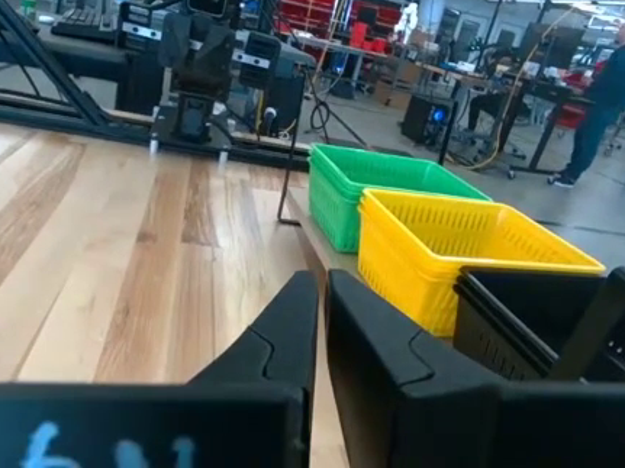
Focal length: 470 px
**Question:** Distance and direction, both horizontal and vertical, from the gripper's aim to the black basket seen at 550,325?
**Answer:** right: 7.0 inches / down: 5.3 inches

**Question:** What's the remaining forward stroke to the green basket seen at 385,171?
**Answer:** 15.4 inches

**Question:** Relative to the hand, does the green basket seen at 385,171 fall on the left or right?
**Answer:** right

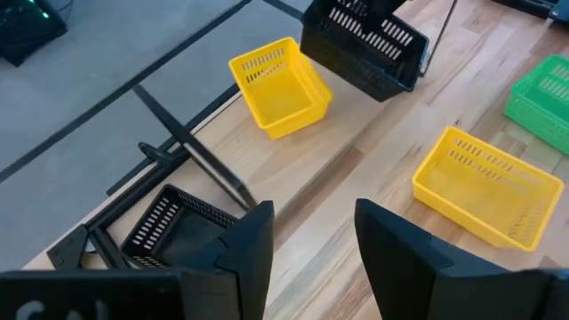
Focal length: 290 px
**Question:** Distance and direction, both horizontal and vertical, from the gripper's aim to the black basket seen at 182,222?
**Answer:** left: 6.9 inches / down: 7.4 inches

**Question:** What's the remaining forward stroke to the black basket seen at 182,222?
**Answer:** 11.7 inches

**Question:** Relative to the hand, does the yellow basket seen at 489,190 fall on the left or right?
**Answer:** right

